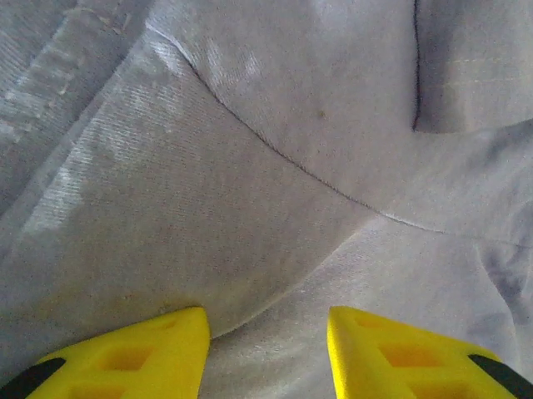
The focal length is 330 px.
### Before grasping, in my camera's picture, do I need to go up or down to point straight at the t-shirt at [251, 166]?
up

### What's the along-axis gap between the gripper tips and the t-shirt at [251, 166], in millimeters? No need to be exact.
18

### how far left-right is the t-shirt at [251, 166] relative to the hand
Measure in millimeters. No need to be exact.
4 left

